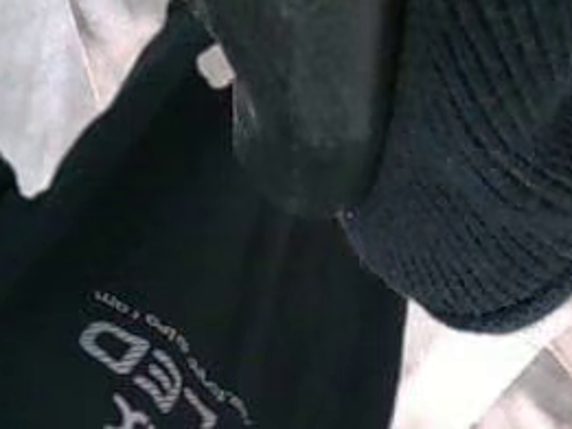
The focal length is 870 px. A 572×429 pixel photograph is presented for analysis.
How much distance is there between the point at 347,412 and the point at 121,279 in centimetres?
19.5

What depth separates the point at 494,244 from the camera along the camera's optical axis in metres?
0.07

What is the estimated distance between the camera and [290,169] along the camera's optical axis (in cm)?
7.9

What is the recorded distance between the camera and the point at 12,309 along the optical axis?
1.435 ft

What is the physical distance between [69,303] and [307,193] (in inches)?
15.85

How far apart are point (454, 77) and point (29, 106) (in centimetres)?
102.6

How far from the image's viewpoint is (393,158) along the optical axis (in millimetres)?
75

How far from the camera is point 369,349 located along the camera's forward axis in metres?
0.67

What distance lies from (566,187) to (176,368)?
437 millimetres

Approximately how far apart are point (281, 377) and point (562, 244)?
508 mm

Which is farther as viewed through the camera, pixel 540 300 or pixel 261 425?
pixel 261 425

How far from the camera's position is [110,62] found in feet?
3.27

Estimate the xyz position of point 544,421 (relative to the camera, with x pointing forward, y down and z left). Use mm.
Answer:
(1095, 265, -333)

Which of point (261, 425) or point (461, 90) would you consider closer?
point (461, 90)

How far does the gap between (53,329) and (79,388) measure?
0.03 metres

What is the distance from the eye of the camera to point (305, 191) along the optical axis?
81 mm

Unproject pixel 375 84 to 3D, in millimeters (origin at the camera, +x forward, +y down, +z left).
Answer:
(72, -11, -8)

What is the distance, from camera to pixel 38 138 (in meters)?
1.06

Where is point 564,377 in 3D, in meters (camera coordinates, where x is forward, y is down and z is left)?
(1.058, 0.201, -0.346)

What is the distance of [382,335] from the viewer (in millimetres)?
683

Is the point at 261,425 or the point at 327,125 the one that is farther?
the point at 261,425
